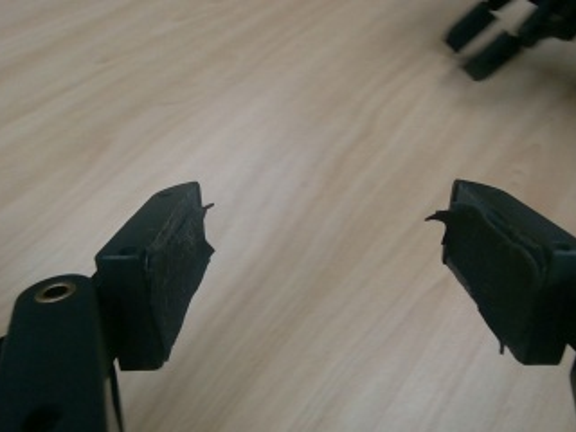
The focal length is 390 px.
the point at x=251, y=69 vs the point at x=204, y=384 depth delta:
11 centimeters
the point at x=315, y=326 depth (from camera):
23 centimeters
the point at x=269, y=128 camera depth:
30 centimeters
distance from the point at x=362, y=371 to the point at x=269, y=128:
18 centimeters
